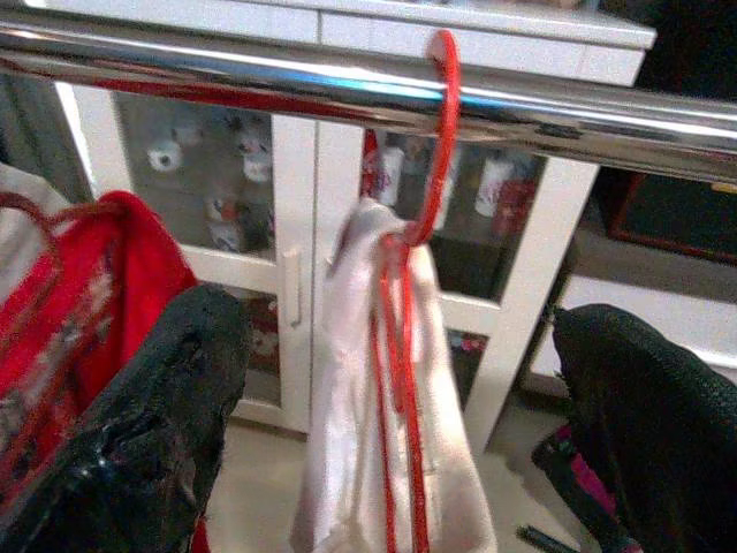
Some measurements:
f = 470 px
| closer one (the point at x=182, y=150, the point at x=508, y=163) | The point at x=508, y=163 |
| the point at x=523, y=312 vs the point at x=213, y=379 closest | The point at x=213, y=379 |
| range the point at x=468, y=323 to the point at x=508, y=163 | 26 cm |
